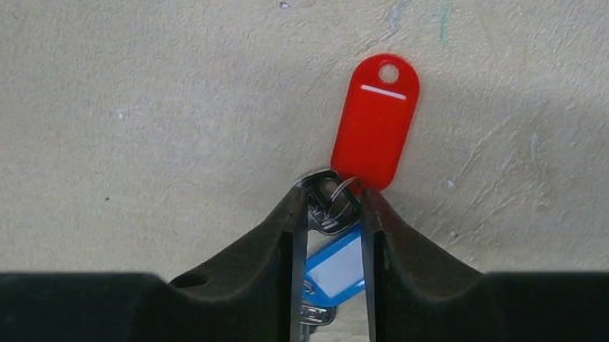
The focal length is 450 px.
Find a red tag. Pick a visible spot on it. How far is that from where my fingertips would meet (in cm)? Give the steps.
Where the fingertips would meet: pixel (333, 197), depth ≈ 15.0 cm
Red tag: pixel (383, 92), depth ≈ 14.1 cm
Ahead = object depth − fingertip depth = 14.1 − 15.0 = -0.9 cm
Right of the fingertips ≈ 1.6 cm
Down from the fingertips ≈ -3.4 cm
Distance = √(ahead² + right² + down²) = √((-0.9)² + 1.6² + (-3.4)²) = 3.9 cm
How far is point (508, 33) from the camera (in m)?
0.133
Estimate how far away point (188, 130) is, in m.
0.154
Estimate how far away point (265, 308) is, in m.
0.064
